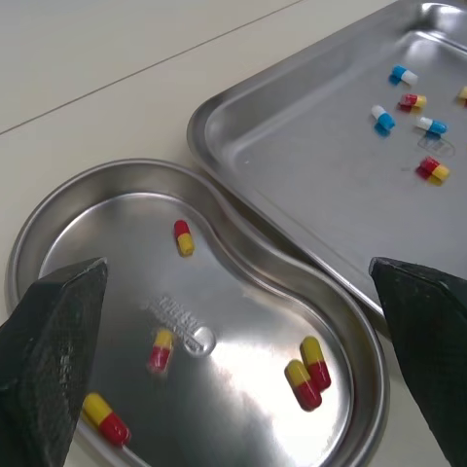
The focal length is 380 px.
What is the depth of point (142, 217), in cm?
20.2
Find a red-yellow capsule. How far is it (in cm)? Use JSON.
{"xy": [309, 347], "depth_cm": 16.7}
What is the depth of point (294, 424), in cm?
15.3
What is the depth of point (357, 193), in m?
0.224
